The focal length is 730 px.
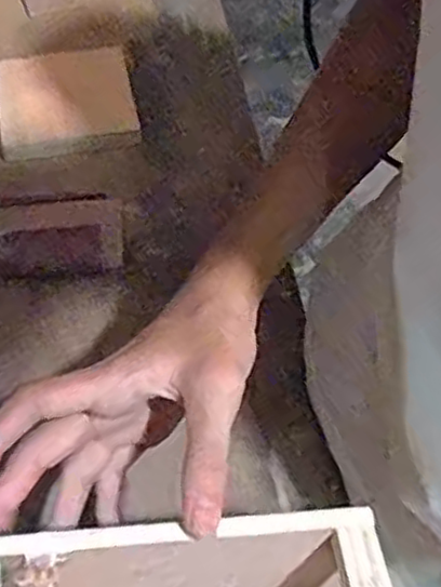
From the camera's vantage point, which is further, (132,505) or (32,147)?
(32,147)

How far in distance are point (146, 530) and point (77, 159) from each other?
343 mm

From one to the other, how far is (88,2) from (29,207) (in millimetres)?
287

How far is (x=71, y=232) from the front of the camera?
21.58 inches

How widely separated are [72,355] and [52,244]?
85mm

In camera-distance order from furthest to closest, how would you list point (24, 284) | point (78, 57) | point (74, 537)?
point (78, 57), point (24, 284), point (74, 537)

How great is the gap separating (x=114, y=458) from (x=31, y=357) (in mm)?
144

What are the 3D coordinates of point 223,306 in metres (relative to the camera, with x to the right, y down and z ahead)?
(0.001, 0.006, 0.377)

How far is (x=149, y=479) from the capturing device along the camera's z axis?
460mm

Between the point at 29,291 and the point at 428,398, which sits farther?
the point at 29,291

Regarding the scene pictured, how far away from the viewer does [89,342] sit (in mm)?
525

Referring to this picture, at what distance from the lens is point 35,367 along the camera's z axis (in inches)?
20.16

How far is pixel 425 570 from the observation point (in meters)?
0.41

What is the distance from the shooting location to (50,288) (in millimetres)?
533

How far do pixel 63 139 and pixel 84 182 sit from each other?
54 millimetres

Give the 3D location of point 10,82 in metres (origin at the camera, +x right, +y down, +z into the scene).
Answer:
(-0.186, -0.186, 0.626)

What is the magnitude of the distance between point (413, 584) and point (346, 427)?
86 mm

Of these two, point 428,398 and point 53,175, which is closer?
point 428,398

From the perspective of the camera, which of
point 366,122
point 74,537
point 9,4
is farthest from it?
point 9,4

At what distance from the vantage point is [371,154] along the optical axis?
0.43 m

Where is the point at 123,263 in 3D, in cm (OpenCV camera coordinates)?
(-7.3, -2.3, 54.8)

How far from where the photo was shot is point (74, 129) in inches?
24.01

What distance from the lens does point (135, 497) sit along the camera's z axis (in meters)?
0.46
